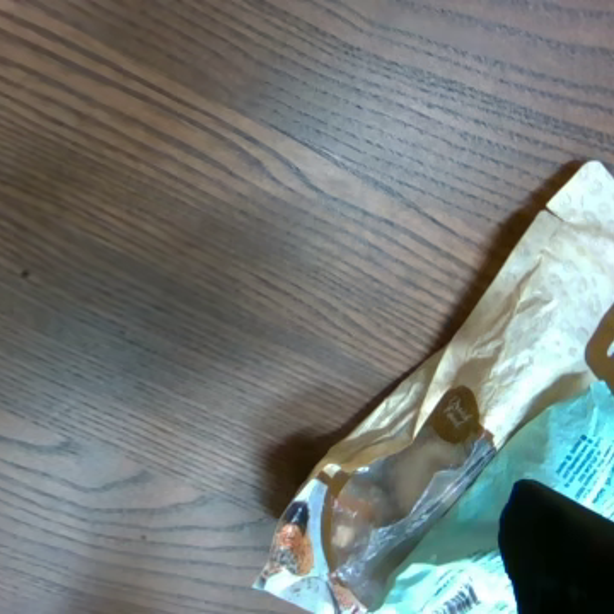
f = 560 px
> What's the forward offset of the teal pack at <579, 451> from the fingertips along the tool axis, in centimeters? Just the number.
8.5
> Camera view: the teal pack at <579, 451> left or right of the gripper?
right
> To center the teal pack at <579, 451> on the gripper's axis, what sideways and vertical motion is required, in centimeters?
right: 12.6; down: 6.2
